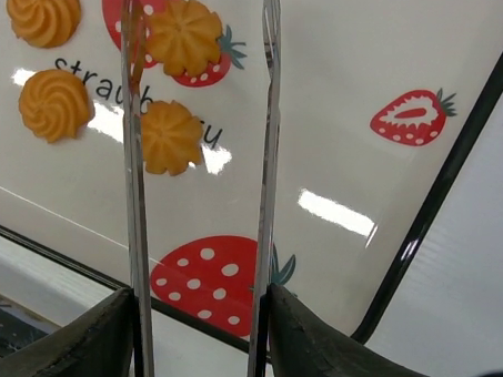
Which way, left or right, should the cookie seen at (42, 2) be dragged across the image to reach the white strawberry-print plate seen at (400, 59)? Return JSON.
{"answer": "right"}
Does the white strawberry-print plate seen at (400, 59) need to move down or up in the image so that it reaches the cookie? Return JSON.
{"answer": "up"}
